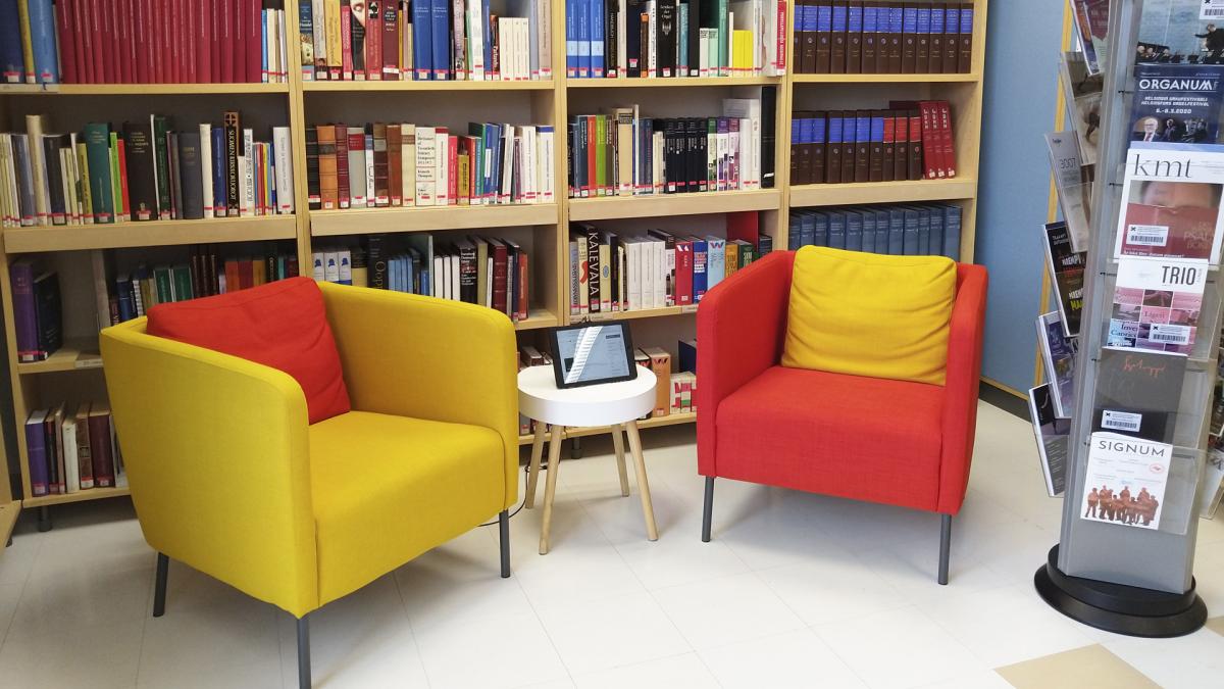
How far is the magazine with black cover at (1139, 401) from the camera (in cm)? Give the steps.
Edges: (1144, 352), (1132, 436)
Real size ≈ 19.6 cm
Size in pixels = √((1144 − 1132)² + (436 − 352)²) = 85 px
Focal length ≈ 1130 px
Depth = focal length × real size / size in pixels = 1130 × 19.6 / 85 = 260.6 cm
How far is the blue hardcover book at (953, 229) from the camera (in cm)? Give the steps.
Edges: (953, 204), (952, 259)
Real size ≈ 20.1 cm
Size in pixels = √((953 − 952)² + (259 − 204)²) = 55 px
Depth = focal length × real size / size in pixels = 1130 × 20.1 / 55 = 413.0 cm
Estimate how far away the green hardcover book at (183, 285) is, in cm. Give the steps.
Edges: (181, 264), (186, 299)
Real size ≈ 10.5 cm
Size in pixels = √((186 − 181)² + (299 − 264)²) = 35 px
Depth = focal length × real size / size in pixels = 1130 × 10.5 / 35 = 339.0 cm
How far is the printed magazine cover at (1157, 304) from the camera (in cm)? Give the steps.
Edges: (1164, 258), (1151, 350)
Real size ≈ 20.7 cm
Size in pixels = √((1164 − 1151)² + (350 − 258)²) = 93 px
Depth = focal length × real size / size in pixels = 1130 × 20.7 / 93 = 251.5 cm
